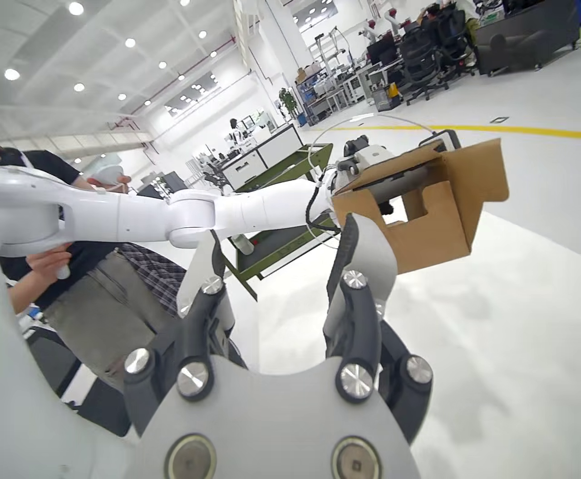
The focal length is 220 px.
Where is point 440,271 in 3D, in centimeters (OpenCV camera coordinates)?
(30.7, 8.4, 40.4)

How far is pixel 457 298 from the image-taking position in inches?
13.76

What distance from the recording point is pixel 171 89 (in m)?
6.04

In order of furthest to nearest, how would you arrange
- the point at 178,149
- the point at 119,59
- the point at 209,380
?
the point at 178,149 > the point at 119,59 > the point at 209,380

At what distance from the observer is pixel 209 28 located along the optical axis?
5238mm

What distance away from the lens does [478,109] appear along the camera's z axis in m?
2.16

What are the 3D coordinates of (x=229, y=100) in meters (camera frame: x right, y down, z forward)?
(-1.528, -3.682, 6.182)

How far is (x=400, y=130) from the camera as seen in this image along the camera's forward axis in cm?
289.1

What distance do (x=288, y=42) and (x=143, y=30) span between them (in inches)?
124.01

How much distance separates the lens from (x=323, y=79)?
510.8 centimetres

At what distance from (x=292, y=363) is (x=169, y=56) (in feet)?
23.77

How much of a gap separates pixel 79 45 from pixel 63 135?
2140 millimetres

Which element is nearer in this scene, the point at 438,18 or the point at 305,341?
the point at 305,341

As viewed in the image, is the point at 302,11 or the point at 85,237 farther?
the point at 302,11

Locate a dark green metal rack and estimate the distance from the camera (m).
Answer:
[277, 256], 1.104 m

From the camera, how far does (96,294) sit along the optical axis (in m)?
0.55

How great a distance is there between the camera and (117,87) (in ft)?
16.32

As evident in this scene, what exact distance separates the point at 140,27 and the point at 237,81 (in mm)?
2648
